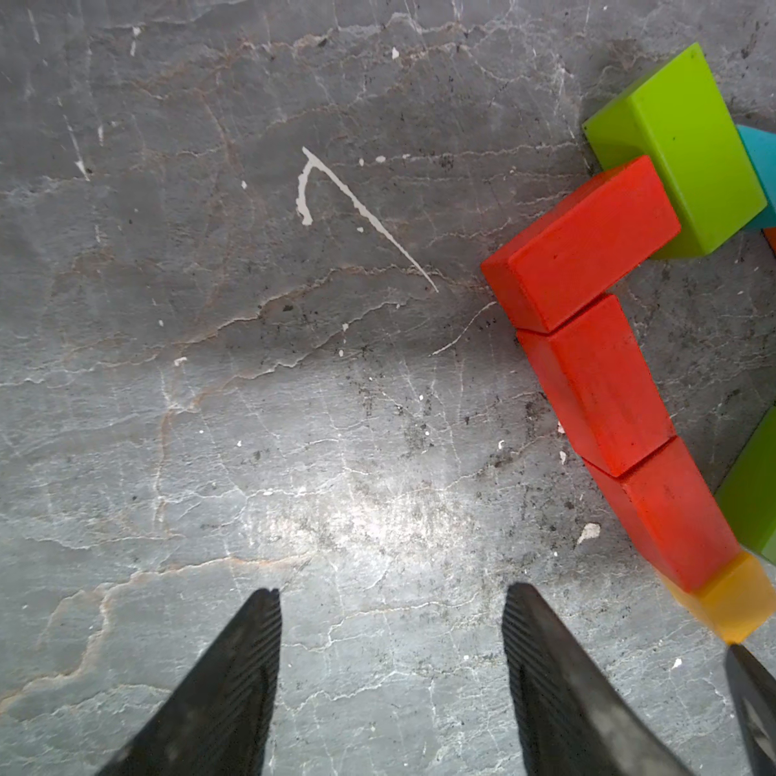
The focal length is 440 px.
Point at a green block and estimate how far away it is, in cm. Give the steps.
Pixel: (667, 119)
Endpoints: (636, 81), (726, 238)
Span in pixels = √((726 − 636)² + (238 − 81)²) = 181 px
Actual span ≈ 6.0 cm
Distance from the camera = focal length × actual span / span in pixels = 440 × 6.0 / 181 = 14.6 cm
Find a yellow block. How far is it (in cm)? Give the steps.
Pixel: (736, 599)
Endpoints: (694, 615), (758, 561)
Span in pixels = √((758 − 694)² + (615 − 561)²) = 84 px
Actual span ≈ 3.3 cm
Distance from the camera = focal length × actual span / span in pixels = 440 × 3.3 / 84 = 17.3 cm
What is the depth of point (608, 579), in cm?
20.7
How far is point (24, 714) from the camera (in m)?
0.175
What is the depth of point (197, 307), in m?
0.161
